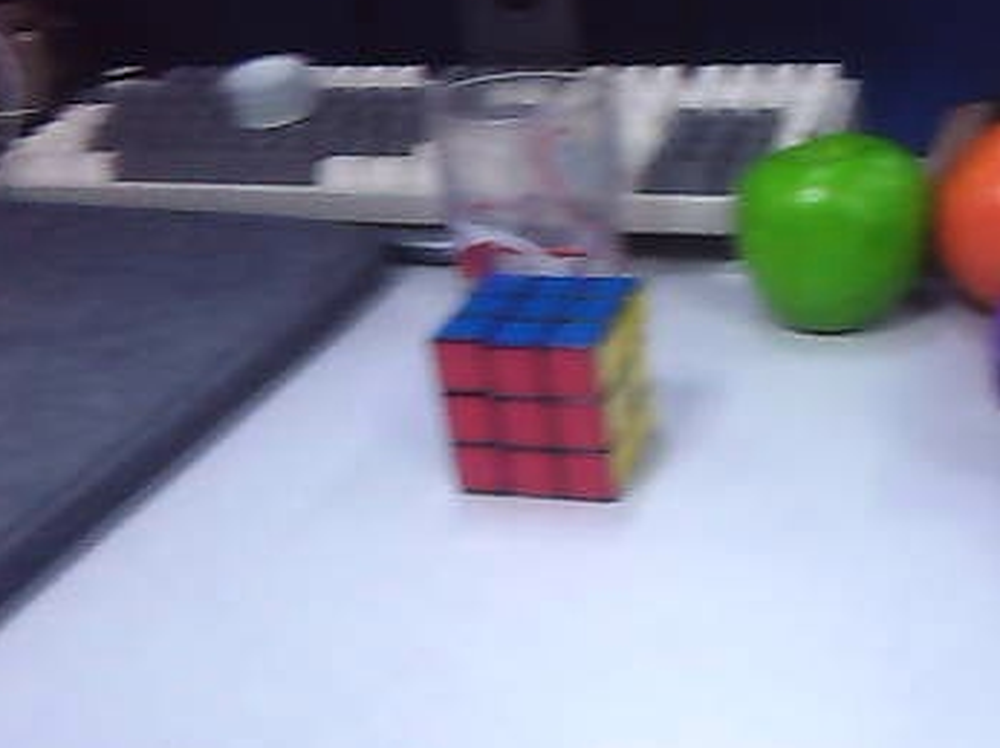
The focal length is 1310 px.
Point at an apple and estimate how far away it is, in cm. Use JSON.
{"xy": [836, 206], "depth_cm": 50.3}
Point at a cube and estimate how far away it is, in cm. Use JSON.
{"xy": [541, 359], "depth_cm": 41.2}
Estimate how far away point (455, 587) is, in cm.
39.8
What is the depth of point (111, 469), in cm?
44.1
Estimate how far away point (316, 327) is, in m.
0.555
